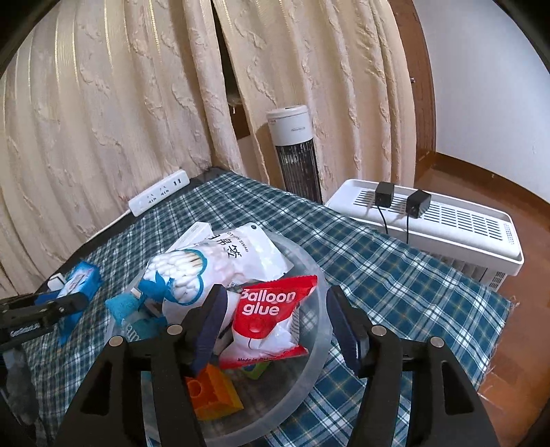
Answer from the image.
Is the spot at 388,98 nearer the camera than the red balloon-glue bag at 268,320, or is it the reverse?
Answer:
That's the red balloon-glue bag at 268,320.
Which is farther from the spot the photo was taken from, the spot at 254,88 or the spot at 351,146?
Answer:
The spot at 351,146.
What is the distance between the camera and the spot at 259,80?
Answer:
It's 21.0 inches away.
